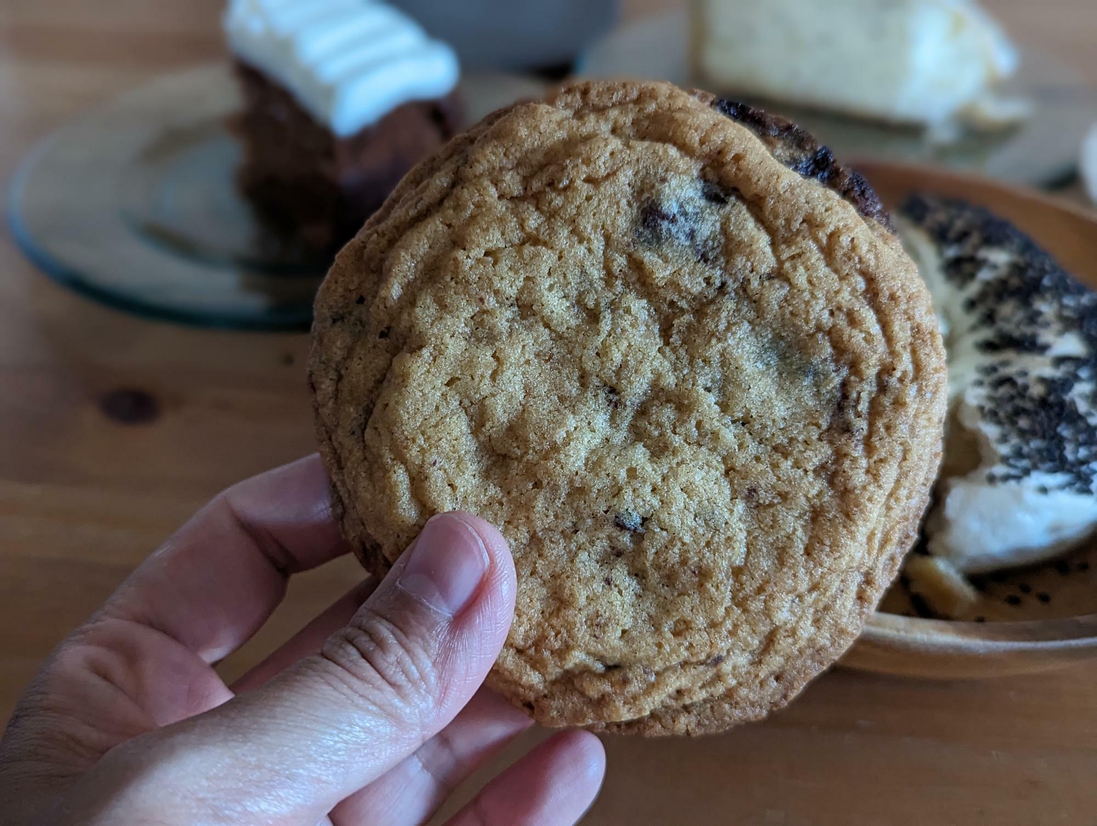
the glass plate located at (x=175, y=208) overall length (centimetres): 18.0
